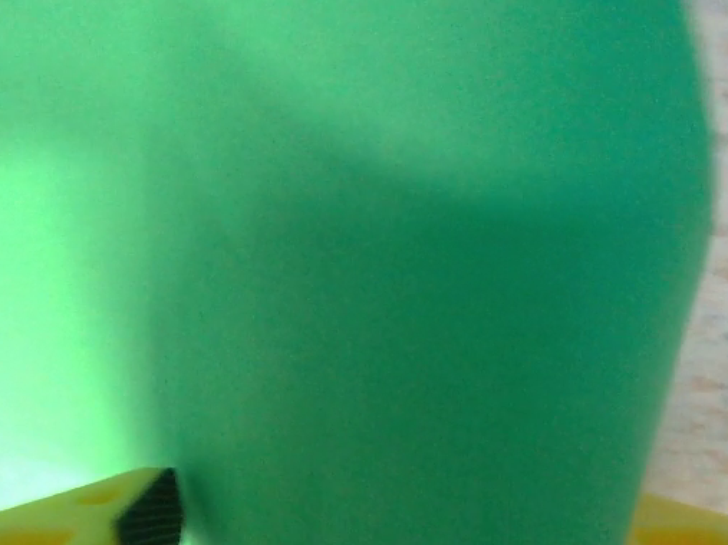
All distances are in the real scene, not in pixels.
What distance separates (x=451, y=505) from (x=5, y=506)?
8.9 cm

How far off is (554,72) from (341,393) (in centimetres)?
5.8

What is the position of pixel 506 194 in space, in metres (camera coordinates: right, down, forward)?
(0.020, -0.011, 0.082)

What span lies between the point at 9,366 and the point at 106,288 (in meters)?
0.03

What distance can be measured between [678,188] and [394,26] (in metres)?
0.05

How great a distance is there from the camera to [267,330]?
9.2cm

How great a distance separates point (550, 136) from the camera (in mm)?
80

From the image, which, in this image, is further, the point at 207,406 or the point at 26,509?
the point at 207,406

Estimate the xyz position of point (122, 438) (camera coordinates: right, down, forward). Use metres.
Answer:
(-0.045, 0.031, 0.101)

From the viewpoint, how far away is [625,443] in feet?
0.29

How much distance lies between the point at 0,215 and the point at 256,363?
2.04 inches

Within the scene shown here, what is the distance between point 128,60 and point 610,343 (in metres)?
0.09

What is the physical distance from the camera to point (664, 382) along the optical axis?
8.7 centimetres

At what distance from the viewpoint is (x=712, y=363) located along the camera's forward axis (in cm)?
8.5

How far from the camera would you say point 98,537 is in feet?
0.21

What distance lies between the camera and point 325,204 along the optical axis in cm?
8.6

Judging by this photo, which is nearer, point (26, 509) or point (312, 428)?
point (26, 509)

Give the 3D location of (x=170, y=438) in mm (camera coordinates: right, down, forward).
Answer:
(-35, 30, 99)

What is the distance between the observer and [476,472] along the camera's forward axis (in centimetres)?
9.1

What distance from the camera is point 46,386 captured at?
10.1 centimetres
